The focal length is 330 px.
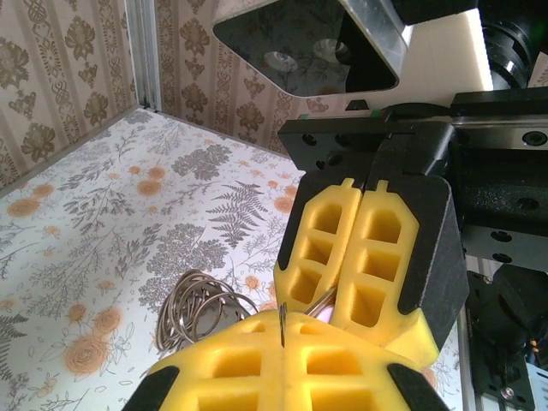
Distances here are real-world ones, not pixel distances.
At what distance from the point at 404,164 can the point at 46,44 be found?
641 millimetres

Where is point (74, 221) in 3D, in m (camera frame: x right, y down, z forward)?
(-0.304, 0.023, 0.498)

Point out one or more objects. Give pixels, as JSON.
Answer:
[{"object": "bunched rings", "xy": [193, 306]}]

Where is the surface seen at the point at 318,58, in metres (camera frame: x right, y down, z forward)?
(0.011, -0.040, 0.090)

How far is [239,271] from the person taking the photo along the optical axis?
48.5 centimetres

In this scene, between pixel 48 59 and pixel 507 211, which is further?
pixel 48 59

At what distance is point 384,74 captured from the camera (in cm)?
8.8

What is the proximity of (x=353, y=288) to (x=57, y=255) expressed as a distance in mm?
481

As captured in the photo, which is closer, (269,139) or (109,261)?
(109,261)

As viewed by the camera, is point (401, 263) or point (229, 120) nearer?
point (401, 263)

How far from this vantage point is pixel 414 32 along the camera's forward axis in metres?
0.097

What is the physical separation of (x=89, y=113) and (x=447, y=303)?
2.431 feet

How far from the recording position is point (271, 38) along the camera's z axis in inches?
3.41

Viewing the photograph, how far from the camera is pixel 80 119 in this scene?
2.131 feet

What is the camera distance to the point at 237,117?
0.775 meters

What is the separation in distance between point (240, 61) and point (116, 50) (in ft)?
0.834

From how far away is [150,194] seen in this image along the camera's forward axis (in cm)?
56.4

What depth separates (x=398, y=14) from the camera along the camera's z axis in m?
0.079
